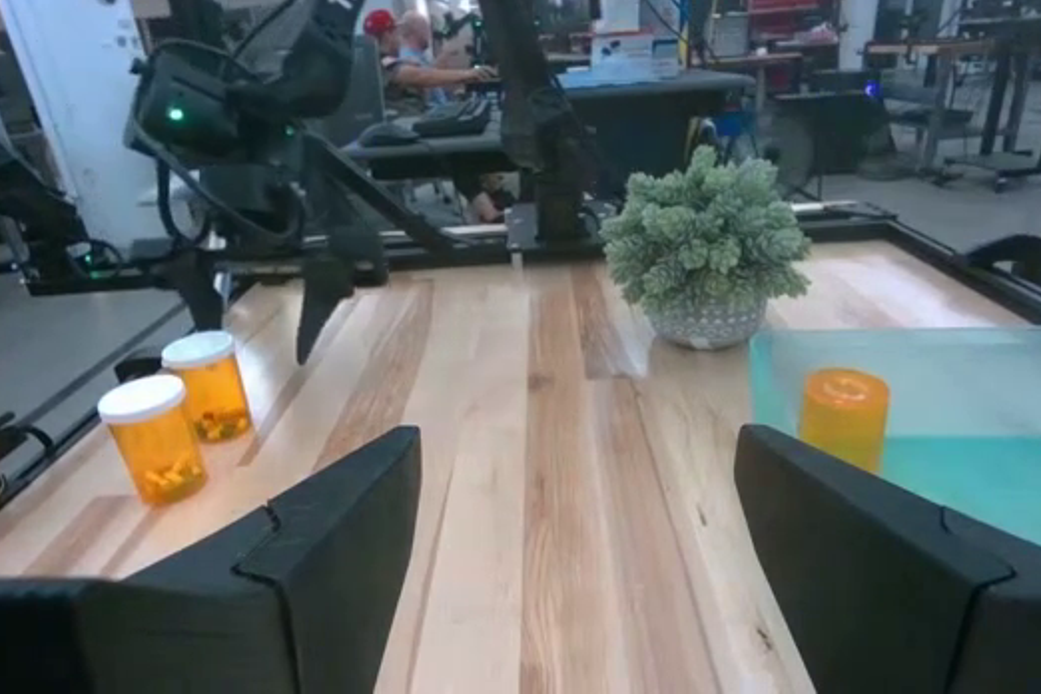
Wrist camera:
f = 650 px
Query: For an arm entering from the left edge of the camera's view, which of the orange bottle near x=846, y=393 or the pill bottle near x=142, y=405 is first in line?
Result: the pill bottle
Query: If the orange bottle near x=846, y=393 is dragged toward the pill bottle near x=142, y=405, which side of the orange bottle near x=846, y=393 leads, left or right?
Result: left
